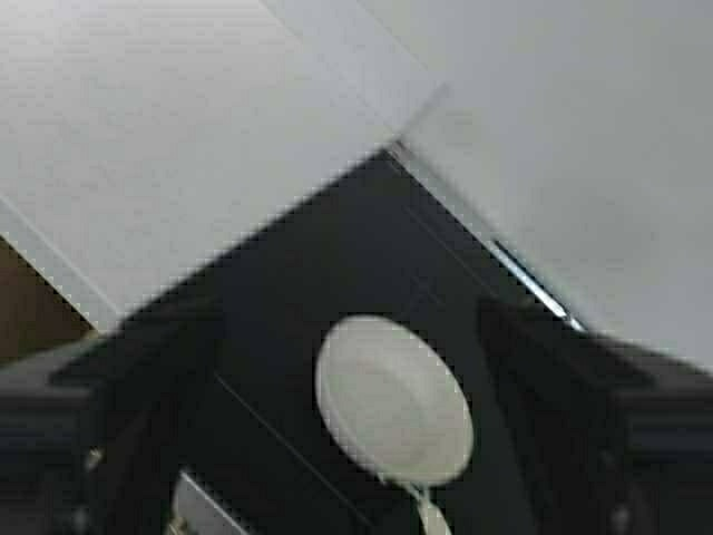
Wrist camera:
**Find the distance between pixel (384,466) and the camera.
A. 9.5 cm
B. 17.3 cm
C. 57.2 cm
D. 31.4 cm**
C

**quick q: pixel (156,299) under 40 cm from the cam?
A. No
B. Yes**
A

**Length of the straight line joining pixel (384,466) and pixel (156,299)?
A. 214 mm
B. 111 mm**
A

